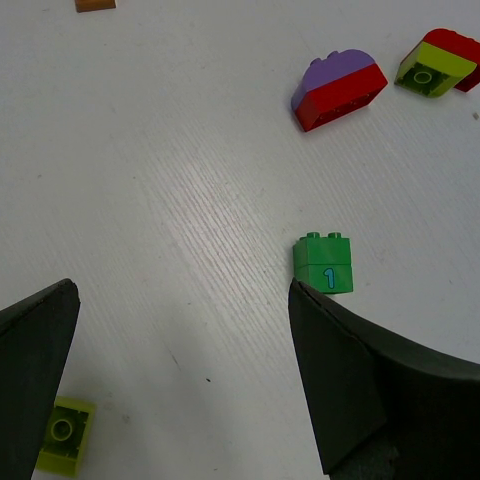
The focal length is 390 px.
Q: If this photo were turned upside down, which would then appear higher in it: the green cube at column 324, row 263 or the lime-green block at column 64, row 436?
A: the lime-green block
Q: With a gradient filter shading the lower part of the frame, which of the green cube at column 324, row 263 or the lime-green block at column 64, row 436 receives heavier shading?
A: the lime-green block
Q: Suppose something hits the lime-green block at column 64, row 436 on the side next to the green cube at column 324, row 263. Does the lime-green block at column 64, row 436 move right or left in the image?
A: left
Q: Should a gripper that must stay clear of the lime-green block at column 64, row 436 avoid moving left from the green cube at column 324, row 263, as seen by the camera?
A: yes
